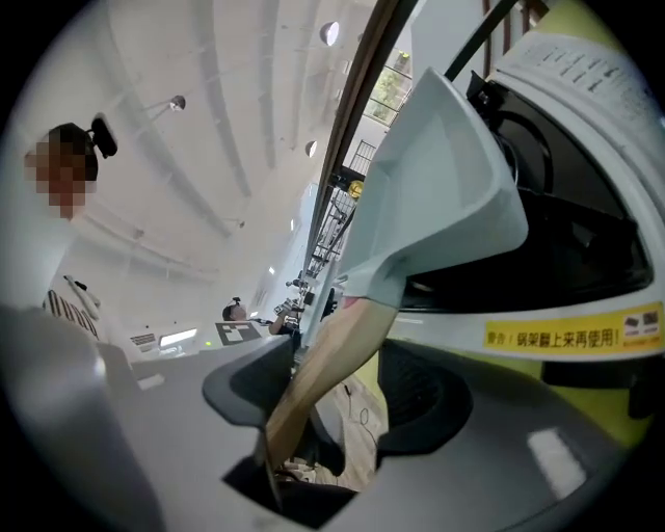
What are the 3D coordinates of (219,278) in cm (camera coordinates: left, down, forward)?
(348.3, 60.4, 408.4)

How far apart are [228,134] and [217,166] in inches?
31.86

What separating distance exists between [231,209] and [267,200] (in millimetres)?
1288

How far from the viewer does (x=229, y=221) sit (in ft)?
13.461

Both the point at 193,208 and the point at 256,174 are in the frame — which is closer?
the point at 193,208

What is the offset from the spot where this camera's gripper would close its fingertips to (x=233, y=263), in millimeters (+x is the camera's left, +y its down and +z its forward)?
(3133, 83, 4222)

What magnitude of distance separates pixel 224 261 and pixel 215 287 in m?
0.837

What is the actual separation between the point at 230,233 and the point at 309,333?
15.146 ft

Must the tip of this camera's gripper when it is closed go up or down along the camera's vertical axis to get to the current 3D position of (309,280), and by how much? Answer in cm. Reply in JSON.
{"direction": "down", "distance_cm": 23.3}

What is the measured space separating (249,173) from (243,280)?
10.992 feet

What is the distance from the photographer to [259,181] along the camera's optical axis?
4.909m

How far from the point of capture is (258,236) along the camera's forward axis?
477.8 centimetres

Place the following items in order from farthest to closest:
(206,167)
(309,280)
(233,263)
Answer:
(233,263)
(206,167)
(309,280)

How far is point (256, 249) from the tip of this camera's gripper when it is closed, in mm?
5274

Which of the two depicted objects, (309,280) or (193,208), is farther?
(193,208)

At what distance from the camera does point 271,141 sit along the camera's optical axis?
13.906 ft

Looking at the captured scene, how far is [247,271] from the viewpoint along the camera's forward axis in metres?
4.531

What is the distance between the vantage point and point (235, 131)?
2.708 meters

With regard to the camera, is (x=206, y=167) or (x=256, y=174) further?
(x=256, y=174)

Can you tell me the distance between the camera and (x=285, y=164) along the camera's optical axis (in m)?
5.307

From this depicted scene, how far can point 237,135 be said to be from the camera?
9.369ft

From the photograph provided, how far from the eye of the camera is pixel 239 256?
4.443 metres

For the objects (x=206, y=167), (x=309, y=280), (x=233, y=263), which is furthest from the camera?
(x=233, y=263)

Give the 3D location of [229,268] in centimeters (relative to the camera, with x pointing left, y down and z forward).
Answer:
(324.5, 29.4, 425.3)

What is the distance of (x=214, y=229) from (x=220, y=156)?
6.251 feet

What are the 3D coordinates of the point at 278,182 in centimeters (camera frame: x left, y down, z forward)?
(205.4, -280.1, 521.0)
